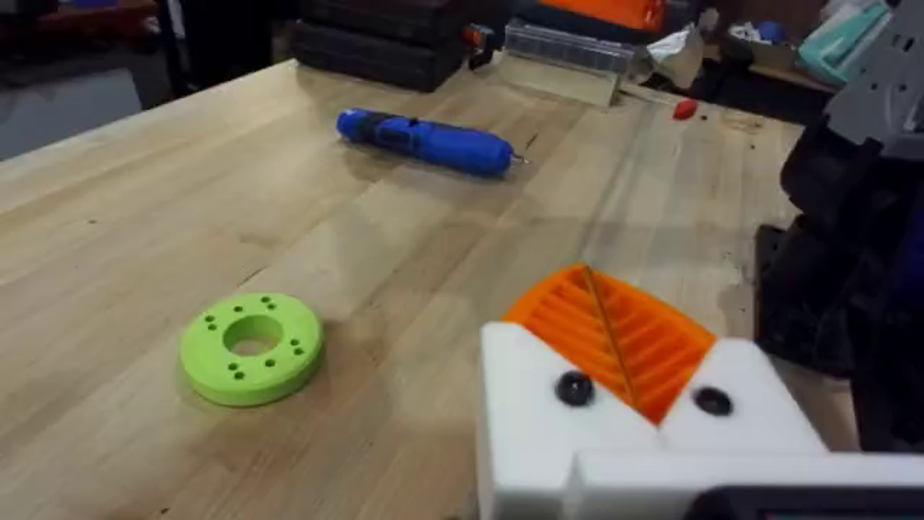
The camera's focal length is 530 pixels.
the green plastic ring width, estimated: 8.7 centimeters
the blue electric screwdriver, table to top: 4.1 centimeters
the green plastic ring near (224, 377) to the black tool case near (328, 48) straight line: 61.0 centimeters
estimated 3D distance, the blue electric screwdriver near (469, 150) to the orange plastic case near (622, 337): 46.1 centimeters
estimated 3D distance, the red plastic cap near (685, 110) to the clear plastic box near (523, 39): 27.2 centimeters
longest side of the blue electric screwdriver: 20.8 centimeters
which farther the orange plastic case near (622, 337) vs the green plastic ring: The green plastic ring
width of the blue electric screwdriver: 4.1 centimeters
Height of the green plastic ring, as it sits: 2.1 centimeters
